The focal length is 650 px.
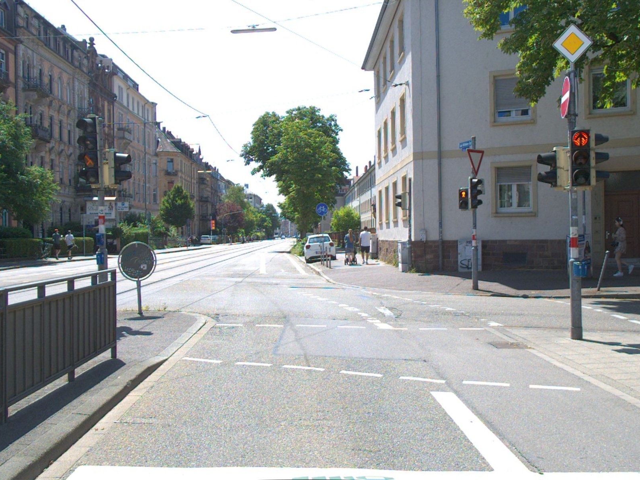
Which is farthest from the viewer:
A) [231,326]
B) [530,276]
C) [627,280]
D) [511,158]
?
[511,158]

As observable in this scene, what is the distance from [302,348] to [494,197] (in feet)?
49.9

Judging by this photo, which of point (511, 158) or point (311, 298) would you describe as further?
point (511, 158)

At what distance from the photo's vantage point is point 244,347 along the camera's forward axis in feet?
29.1

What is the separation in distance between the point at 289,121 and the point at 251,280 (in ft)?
131

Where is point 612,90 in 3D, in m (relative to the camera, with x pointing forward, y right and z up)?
(21.14, 9.50, 4.64)

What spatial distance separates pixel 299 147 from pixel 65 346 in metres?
46.4

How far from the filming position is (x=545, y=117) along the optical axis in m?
21.8

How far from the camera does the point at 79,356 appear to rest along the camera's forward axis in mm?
6323

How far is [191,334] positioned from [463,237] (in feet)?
48.6

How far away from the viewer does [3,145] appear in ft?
117

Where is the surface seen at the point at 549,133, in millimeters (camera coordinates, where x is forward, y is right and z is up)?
(21811, 7687, 3419)

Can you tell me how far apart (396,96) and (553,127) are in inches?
291

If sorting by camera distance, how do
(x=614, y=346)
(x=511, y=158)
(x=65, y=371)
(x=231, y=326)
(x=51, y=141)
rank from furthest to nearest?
(x=51, y=141), (x=511, y=158), (x=231, y=326), (x=614, y=346), (x=65, y=371)

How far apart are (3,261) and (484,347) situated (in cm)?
3407

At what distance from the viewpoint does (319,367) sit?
764 centimetres

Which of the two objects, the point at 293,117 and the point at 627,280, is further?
the point at 293,117

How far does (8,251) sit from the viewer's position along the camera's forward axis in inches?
1466

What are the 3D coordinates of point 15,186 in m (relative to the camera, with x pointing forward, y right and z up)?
(37.74, -17.93, 3.01)

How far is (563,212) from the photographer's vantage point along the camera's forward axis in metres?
21.7

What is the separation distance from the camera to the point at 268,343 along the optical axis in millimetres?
9248

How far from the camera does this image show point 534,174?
2202cm

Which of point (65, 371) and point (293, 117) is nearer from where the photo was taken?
point (65, 371)
